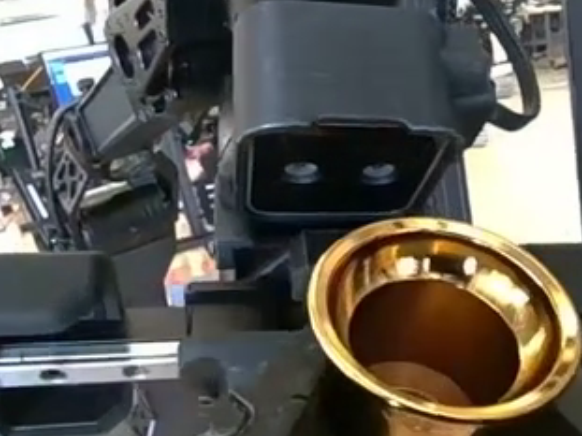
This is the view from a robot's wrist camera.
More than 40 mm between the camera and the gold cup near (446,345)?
yes
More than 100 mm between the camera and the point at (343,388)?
no
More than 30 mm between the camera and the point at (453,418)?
yes
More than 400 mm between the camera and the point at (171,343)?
no
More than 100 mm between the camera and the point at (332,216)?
yes
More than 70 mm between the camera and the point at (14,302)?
yes
